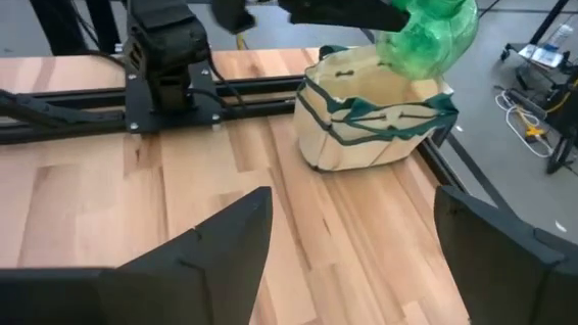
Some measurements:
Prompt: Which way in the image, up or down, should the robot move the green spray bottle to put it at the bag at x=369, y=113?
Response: down

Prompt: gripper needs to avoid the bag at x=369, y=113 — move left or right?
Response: left

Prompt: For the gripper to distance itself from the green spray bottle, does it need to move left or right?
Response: left

